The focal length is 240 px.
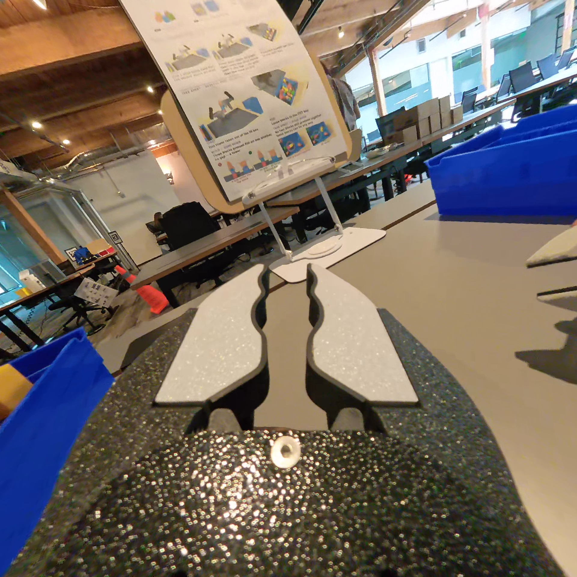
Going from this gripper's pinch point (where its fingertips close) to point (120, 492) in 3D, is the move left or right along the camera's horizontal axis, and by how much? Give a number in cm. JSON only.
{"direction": "left", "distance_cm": 3.1}

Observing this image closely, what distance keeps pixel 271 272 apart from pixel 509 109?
5310 mm

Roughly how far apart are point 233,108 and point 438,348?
1.686 ft

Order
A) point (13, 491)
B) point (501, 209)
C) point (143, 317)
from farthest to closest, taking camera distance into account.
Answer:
point (143, 317), point (501, 209), point (13, 491)

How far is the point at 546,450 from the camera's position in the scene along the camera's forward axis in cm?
13.4

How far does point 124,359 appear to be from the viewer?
1.386 ft

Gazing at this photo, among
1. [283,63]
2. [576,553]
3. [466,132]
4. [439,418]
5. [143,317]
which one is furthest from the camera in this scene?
[143,317]

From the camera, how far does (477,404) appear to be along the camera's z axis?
0.165 metres

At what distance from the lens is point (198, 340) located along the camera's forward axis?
81mm

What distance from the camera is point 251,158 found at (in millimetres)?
470

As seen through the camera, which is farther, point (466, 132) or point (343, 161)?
point (466, 132)

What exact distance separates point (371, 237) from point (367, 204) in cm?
256.5

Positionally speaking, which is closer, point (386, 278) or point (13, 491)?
point (13, 491)

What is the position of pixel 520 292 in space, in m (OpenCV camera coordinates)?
(0.224, 0.004, 0.234)

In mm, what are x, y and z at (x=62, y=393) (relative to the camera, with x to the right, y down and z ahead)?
(-210, 98, 225)

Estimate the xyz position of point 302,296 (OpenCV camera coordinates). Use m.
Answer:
(0.023, 0.013, 0.384)

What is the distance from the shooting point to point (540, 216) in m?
0.337

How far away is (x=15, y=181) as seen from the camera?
4758 millimetres

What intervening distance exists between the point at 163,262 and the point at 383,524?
199.5 centimetres

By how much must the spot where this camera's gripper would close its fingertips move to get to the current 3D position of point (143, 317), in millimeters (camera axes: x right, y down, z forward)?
(-1930, 391, 3072)

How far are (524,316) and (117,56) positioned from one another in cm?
582.3

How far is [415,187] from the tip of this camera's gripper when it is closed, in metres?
0.729

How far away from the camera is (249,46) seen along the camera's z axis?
0.465m

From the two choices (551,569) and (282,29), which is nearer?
(551,569)

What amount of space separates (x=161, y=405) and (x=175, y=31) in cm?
64.9

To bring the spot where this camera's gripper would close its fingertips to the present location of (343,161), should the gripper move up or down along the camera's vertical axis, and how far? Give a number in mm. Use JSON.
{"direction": "up", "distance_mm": 270}

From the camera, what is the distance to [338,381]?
68mm
